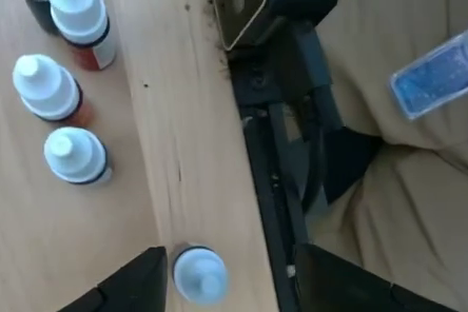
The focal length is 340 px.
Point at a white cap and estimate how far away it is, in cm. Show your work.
Pixel: (44, 83)
Opposite edges: (18, 59), (71, 113)
Apparent size = √((71 - 18)² + (113 - 59)²) = 76 px
Real size ≈ 2.3 cm
Depth = focal length × real size / apparent size = 340 × 2.3 / 76 = 10.3 cm
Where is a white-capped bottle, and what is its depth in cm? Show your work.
Pixel: (80, 17)
Opposite edges: (64, 38), (110, 25)
Apparent size = √((110 - 64)² + (38 - 25)²) = 48 px
Real size ≈ 1.6 cm
Depth = focal length × real size / apparent size = 340 × 1.6 / 48 = 11.3 cm
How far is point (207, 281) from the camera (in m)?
0.105
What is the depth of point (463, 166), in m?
0.389
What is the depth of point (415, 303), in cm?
6.6
